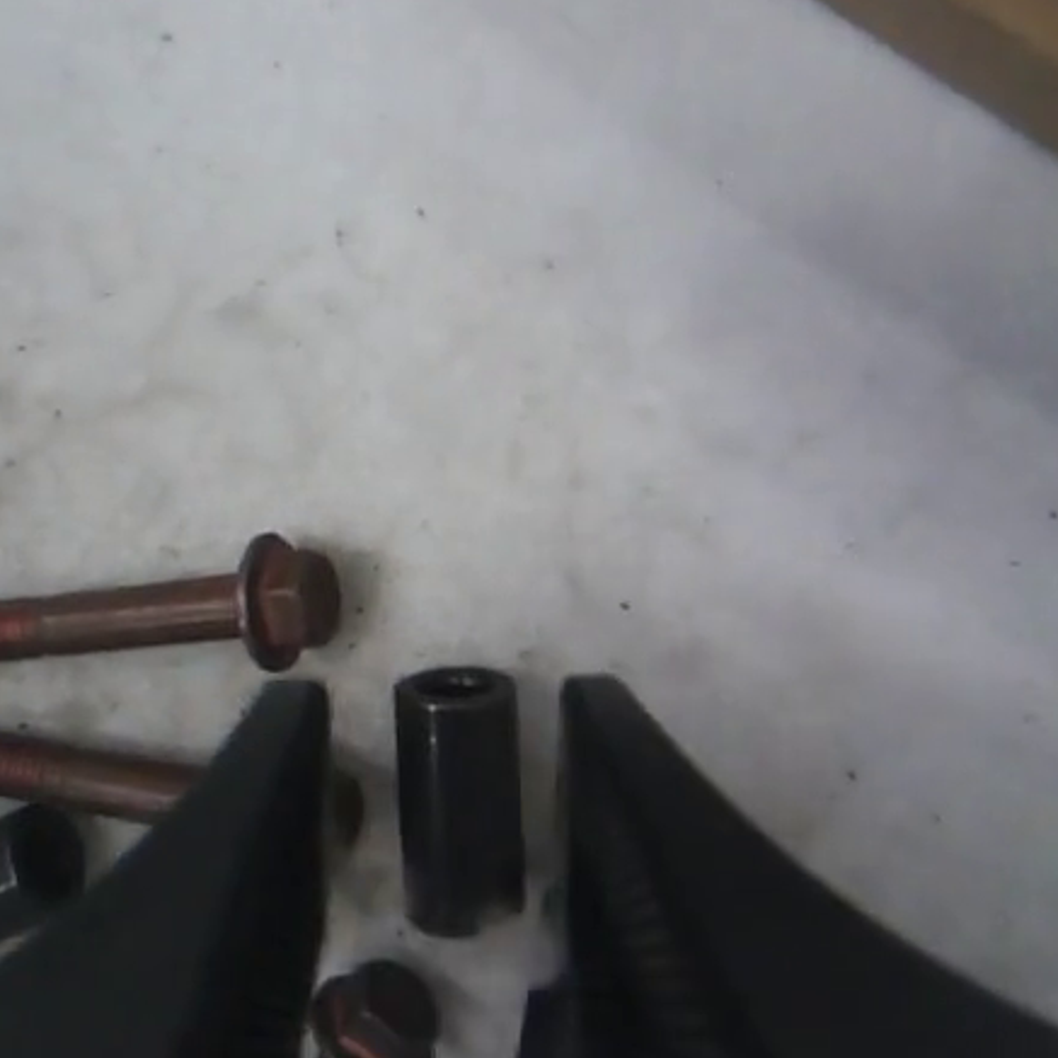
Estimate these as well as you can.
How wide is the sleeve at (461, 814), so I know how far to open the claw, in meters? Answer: Something like 0.017 meters.
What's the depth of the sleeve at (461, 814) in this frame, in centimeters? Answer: Roughly 16.4 centimeters from the viewpoint.
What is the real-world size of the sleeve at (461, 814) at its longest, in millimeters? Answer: It's 36 millimeters long.
